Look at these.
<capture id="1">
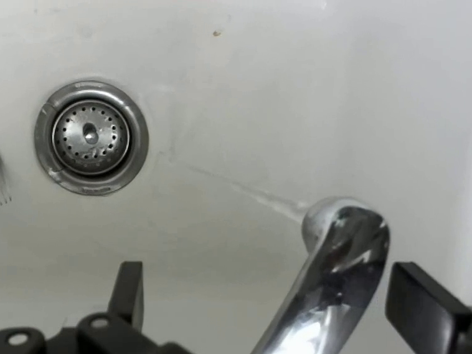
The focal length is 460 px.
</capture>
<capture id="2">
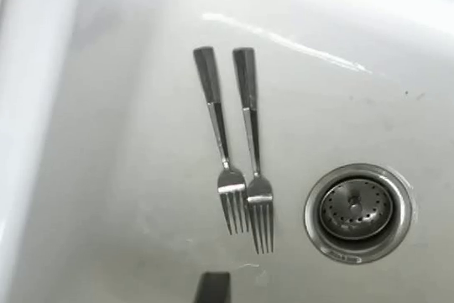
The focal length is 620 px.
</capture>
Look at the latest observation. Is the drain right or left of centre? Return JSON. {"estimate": "right"}
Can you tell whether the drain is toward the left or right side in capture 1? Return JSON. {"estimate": "left"}
